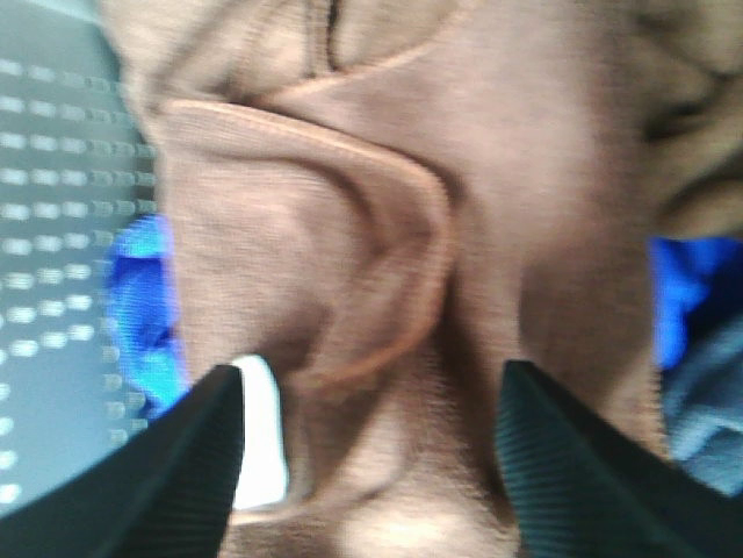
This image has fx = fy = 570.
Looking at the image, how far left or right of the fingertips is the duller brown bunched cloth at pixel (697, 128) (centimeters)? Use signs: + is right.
7.2
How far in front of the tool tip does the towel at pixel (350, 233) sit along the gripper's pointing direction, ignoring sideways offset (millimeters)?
45
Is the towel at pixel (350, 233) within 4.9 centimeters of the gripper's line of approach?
Yes.
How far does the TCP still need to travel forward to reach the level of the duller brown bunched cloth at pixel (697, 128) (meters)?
0.026
